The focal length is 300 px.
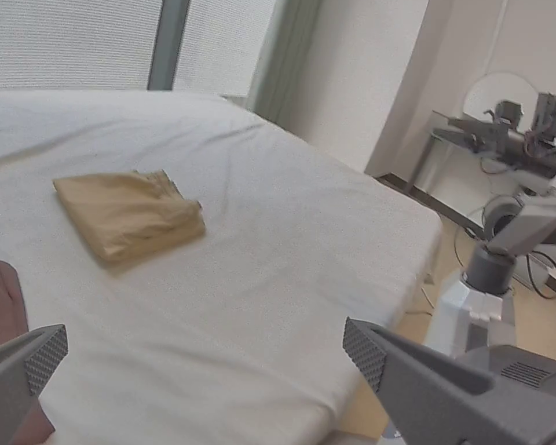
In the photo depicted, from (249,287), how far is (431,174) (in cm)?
254.9

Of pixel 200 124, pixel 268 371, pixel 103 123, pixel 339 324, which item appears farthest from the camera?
pixel 200 124

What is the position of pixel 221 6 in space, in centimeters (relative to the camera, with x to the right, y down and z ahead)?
(-27.6, -126.7, 147.3)

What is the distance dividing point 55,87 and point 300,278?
4.585 ft

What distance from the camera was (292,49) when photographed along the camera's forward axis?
1939 mm

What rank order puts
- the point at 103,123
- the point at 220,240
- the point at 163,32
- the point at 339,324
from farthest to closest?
1. the point at 163,32
2. the point at 103,123
3. the point at 220,240
4. the point at 339,324

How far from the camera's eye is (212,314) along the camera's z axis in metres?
0.466

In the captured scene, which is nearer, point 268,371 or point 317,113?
point 268,371

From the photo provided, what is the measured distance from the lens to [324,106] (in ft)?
7.085

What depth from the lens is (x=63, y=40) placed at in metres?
0.979

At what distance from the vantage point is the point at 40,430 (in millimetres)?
212

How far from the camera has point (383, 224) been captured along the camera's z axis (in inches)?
38.53

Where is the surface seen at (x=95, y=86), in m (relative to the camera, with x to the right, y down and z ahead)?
(-0.922, -0.700, 1.245)

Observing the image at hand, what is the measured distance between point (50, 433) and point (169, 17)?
5.692 ft

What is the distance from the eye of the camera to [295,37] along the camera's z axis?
1894 millimetres

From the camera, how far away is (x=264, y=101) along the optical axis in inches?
80.46

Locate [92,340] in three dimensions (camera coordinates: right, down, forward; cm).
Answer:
(-23.5, 16.7, 33.9)

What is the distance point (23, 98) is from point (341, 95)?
1968mm

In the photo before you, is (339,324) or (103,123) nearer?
(339,324)

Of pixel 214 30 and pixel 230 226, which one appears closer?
pixel 230 226

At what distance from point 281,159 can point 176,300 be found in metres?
0.785

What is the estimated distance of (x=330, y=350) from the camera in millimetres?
497

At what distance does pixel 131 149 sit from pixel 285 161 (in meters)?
0.573
